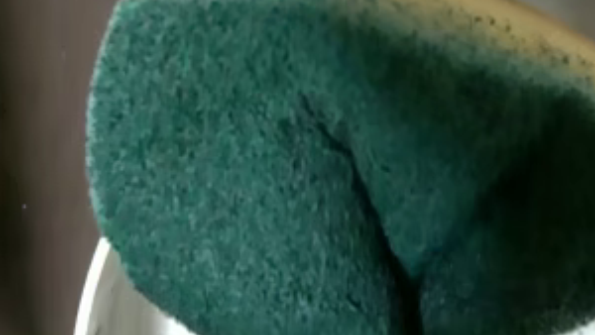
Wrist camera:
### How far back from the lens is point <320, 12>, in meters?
0.064m

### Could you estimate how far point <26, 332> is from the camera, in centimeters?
12.6cm

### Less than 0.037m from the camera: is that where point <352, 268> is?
Nope

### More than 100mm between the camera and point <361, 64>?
Nope

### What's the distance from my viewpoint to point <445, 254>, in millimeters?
66mm

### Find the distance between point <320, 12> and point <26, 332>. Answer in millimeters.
93mm

